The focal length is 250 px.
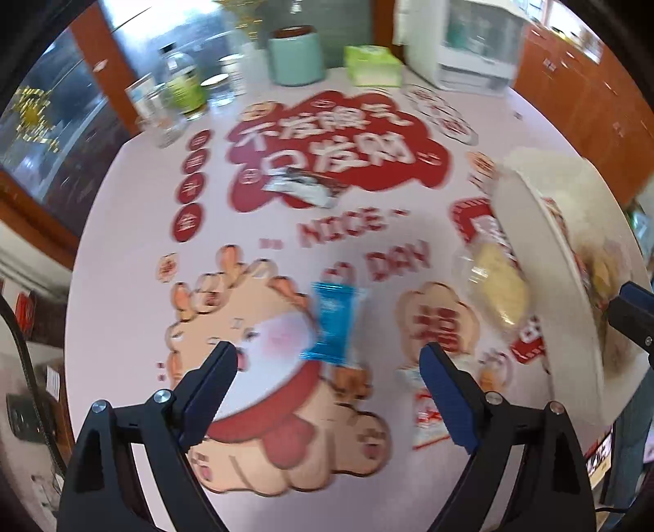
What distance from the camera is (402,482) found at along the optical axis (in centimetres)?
16.8

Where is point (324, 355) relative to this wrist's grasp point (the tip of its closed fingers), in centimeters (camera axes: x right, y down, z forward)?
(0.0, 2.9, 6.7)

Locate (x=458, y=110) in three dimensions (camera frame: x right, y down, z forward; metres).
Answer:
(0.258, -0.325, 0.359)

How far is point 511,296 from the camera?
0.198 meters

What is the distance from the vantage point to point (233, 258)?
269 mm

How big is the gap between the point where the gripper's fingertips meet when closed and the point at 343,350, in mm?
73

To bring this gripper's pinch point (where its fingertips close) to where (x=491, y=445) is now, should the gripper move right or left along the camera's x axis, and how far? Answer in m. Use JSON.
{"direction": "right", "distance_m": 0.047}

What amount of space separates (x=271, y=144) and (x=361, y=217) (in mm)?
195

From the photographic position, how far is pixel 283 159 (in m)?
0.324

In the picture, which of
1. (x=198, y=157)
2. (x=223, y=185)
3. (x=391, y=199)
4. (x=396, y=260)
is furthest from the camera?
(x=198, y=157)

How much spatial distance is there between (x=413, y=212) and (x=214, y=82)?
491 millimetres

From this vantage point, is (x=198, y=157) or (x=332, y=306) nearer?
(x=332, y=306)

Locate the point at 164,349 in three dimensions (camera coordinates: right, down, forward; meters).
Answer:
(-0.183, 0.081, 0.234)

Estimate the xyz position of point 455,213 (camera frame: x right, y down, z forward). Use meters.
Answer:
(0.157, -0.077, 0.268)

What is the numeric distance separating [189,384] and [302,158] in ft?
1.046

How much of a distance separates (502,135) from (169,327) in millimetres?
614

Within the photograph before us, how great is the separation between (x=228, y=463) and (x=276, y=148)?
16.01 inches

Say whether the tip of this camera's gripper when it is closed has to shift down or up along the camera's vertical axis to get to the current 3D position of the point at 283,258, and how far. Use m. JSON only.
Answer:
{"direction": "up", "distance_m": 0.055}

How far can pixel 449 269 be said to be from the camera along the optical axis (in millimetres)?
243

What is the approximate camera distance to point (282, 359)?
0.734 feet

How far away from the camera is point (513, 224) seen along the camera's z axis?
224 millimetres

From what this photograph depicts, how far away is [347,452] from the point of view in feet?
0.609

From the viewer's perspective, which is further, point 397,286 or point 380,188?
point 380,188

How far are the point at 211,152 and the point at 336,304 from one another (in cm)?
33.8

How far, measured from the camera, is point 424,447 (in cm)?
18.0

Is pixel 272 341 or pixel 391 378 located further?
pixel 272 341

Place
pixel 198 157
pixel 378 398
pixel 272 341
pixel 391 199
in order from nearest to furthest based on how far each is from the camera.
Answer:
pixel 378 398
pixel 272 341
pixel 391 199
pixel 198 157
